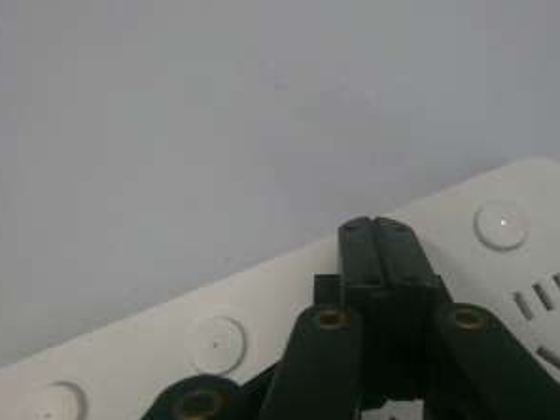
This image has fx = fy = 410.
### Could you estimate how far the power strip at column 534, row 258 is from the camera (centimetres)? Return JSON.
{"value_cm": 11.2}

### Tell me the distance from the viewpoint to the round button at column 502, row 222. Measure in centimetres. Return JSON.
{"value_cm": 11.5}

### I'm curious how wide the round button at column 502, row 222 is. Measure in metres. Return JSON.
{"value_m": 0.015}

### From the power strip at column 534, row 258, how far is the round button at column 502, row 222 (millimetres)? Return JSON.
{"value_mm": 13}

